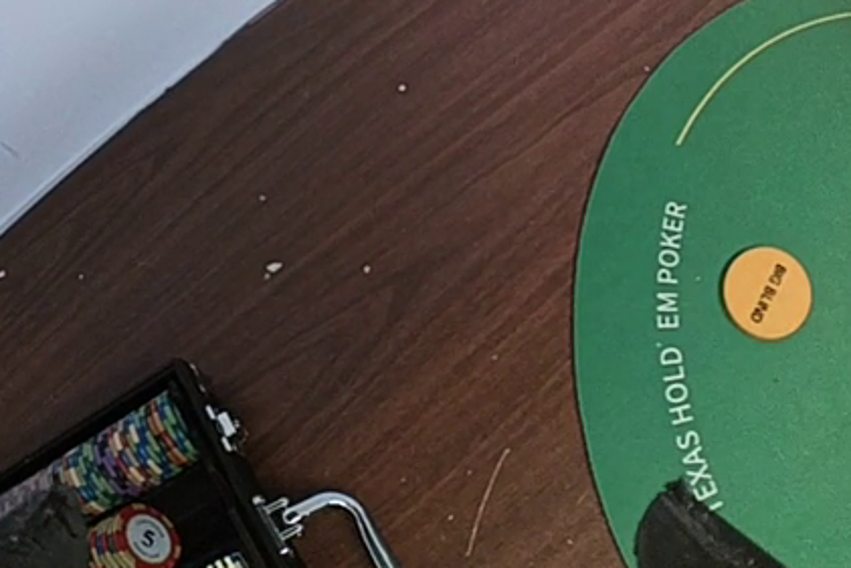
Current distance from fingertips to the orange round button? 12 in
